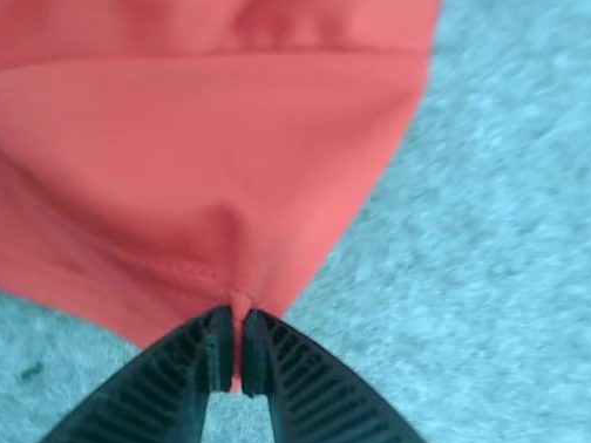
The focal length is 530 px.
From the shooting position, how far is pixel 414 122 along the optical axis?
7.27 inches

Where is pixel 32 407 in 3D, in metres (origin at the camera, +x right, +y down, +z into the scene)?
(-0.096, 0.068, 0.195)

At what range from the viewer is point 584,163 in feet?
0.615

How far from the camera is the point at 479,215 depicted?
0.189 meters

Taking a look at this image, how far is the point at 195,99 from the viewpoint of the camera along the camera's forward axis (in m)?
0.155

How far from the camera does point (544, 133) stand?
186 millimetres

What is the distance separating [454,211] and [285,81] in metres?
0.077

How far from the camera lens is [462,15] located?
181mm

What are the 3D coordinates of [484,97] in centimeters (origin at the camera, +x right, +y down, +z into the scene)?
(6.5, -4.2, 18.4)

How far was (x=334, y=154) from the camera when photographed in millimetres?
155

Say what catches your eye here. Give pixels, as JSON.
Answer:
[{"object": "red shirt", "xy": [179, 142]}, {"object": "stitched hem", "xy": [172, 270]}]

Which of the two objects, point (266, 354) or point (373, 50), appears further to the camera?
point (373, 50)

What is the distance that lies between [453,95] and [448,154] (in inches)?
0.79

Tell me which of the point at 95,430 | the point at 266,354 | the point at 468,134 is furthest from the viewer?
the point at 468,134

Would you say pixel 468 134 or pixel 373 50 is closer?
pixel 373 50

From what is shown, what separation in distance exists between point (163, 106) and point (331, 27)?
0.179 feet

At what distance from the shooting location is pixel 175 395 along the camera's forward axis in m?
0.097

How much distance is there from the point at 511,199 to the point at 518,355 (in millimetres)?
57
